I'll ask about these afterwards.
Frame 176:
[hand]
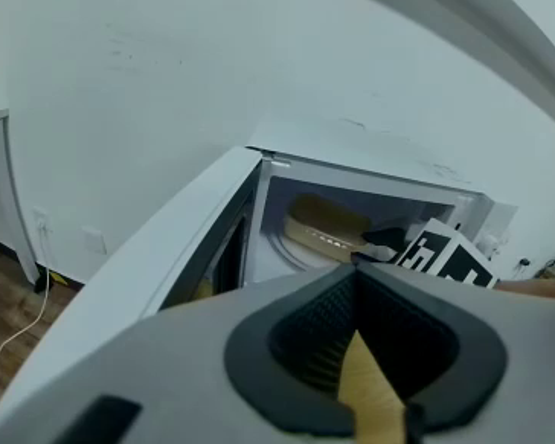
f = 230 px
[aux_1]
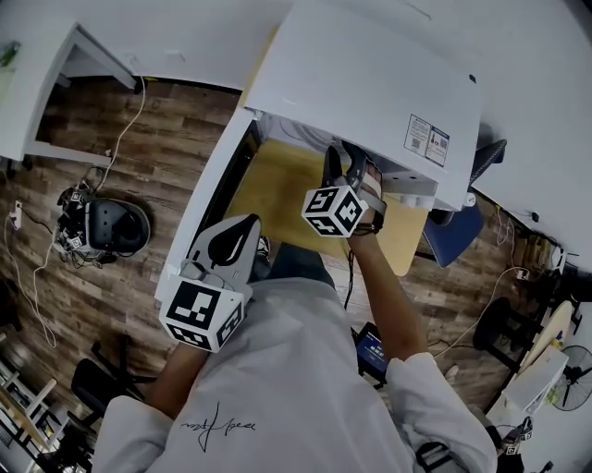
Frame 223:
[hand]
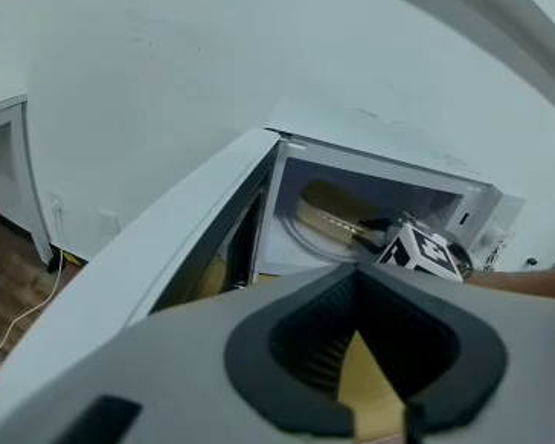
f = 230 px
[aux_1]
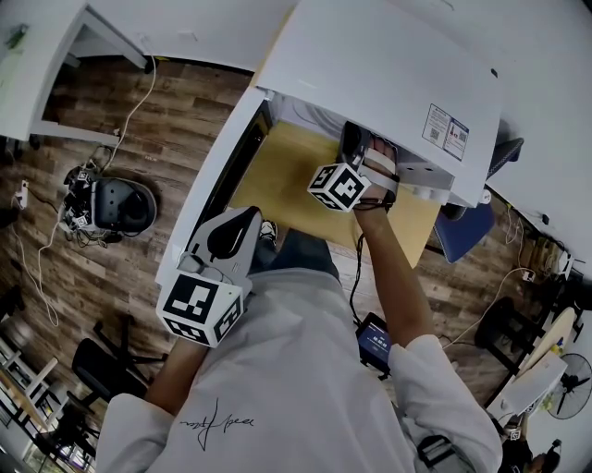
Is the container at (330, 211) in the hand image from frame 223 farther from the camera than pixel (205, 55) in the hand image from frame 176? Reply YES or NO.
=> NO
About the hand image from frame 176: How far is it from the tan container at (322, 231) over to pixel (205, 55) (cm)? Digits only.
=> 51
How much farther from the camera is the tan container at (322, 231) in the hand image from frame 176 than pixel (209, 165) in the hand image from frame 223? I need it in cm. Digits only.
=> 25
